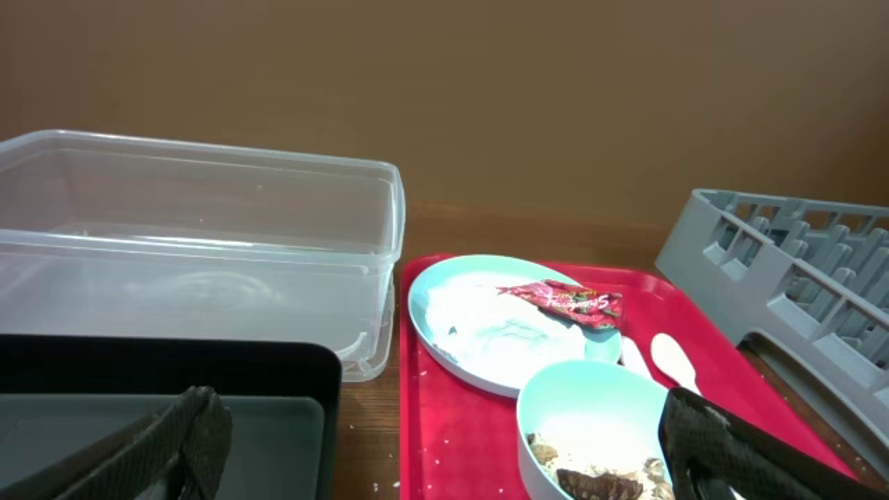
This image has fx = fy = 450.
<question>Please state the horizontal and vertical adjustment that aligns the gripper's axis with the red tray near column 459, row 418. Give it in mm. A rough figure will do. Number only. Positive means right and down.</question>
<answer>[10, 166]</answer>
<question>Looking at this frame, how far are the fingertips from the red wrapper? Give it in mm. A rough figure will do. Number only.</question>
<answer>340</answer>
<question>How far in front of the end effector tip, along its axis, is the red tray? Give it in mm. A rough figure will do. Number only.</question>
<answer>155</answer>
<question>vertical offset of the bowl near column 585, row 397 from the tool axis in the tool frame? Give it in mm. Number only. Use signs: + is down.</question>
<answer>155</answer>
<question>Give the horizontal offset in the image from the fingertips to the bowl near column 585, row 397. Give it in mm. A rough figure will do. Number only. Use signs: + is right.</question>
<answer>97</answer>
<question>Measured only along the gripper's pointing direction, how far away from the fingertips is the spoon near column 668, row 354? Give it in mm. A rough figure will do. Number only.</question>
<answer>236</answer>
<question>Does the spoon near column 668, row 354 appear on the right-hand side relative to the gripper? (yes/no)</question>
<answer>Yes.</answer>
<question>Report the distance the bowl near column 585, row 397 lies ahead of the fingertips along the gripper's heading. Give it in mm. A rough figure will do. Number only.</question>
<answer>163</answer>
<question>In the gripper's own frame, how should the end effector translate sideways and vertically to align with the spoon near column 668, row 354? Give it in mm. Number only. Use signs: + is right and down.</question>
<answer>[192, 177]</answer>
